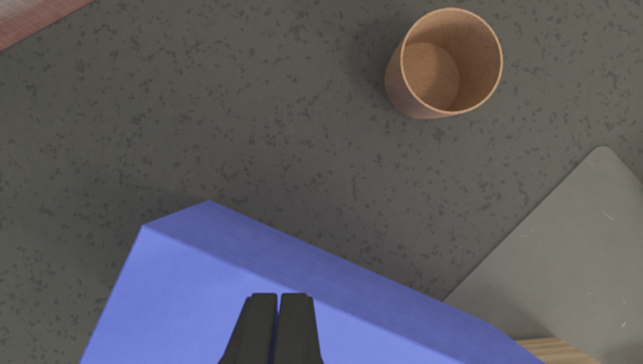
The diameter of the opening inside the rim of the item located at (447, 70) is 6.5 centimetres.
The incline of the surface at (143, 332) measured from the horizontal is 0 degrees.
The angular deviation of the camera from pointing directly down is 5 degrees.
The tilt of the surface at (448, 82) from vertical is 90 degrees.
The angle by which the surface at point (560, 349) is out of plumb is 0 degrees.
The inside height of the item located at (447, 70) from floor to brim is 5.9 centimetres.
